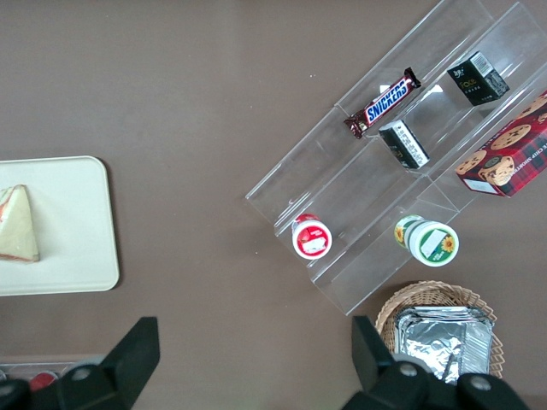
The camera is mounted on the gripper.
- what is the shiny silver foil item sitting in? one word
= basket
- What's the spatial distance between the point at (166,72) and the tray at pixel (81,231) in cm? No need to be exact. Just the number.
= 33
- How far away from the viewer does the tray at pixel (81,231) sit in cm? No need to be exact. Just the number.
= 64
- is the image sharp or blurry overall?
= mostly sharp
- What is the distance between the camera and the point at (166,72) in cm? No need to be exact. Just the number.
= 59
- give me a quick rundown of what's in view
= A clear divided organizer holds a wrapped candy bar, two small dark boxes, two small white tubs and a red plaid cookie box on a brownish-grey surface. A sandwich wedge sits on a white tray at the left, and a foil-wrapped item is in a wicker basket at the lower right. Two black gripper fingers show at the bottom edge, with part of another clear container at the lower left.
